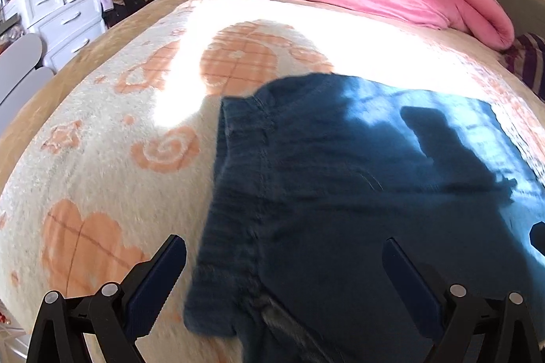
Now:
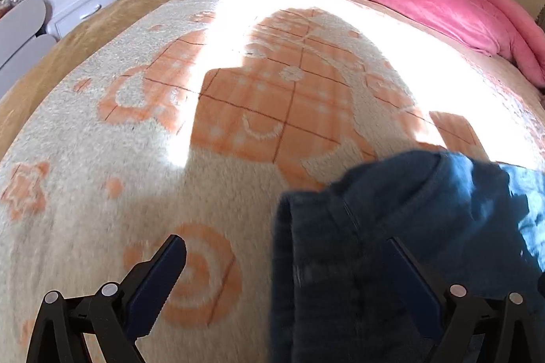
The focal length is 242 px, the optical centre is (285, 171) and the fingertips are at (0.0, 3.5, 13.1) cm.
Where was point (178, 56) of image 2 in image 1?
[164, 56]
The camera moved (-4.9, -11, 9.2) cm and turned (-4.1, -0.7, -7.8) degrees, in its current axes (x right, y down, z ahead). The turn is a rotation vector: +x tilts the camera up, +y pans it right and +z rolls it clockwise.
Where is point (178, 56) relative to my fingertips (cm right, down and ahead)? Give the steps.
Match in image 1: (164, 56)
Lens distortion: too large to triangulate
Depth ≈ 21.8 cm
Right of the camera ≈ -11.3 cm
Down from the camera ≈ -12.2 cm
Offset = (right, down, depth) - fingertips = (-11.3, -12.2, 21.8) - (0.0, 3.5, 13.1) = (-11.3, -15.7, 8.7) cm
Would the fingertips close on that exact spot? no
